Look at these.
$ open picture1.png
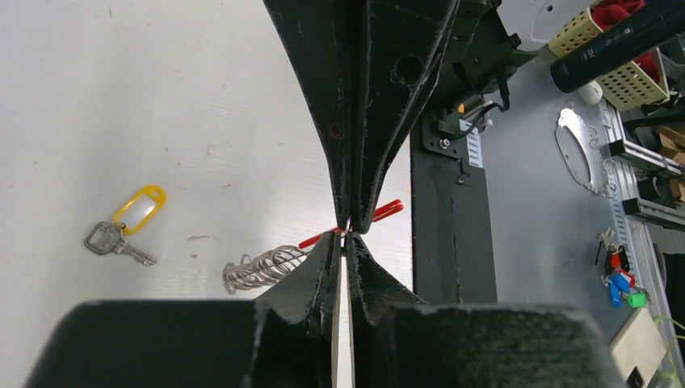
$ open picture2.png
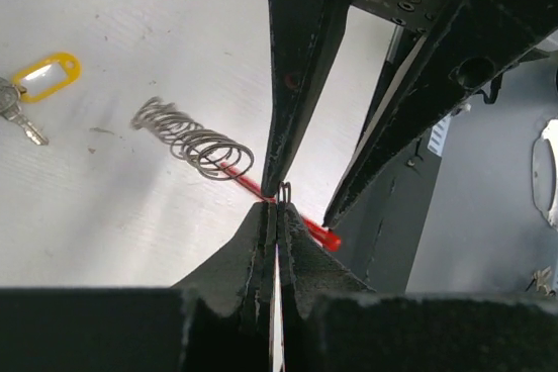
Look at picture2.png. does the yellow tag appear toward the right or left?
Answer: Left.
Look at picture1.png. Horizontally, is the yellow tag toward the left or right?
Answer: Left.
